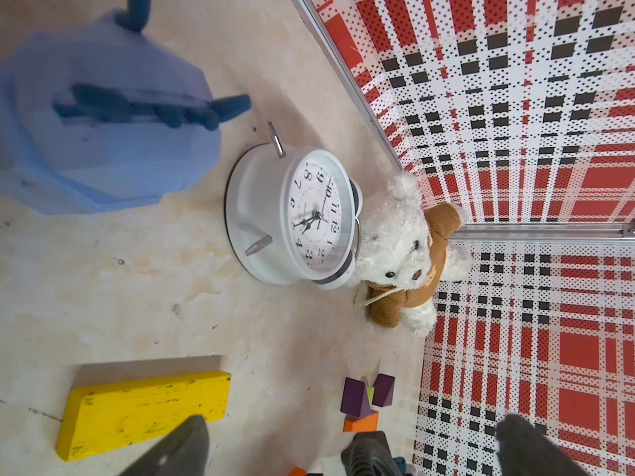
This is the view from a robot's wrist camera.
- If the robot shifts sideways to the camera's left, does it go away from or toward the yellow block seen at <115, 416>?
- toward
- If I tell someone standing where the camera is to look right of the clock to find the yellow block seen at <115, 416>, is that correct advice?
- no
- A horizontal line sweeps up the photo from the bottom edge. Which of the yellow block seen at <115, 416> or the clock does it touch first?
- the yellow block
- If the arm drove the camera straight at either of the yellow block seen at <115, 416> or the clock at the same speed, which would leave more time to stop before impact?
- the clock
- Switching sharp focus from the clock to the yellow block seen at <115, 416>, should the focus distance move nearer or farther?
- nearer
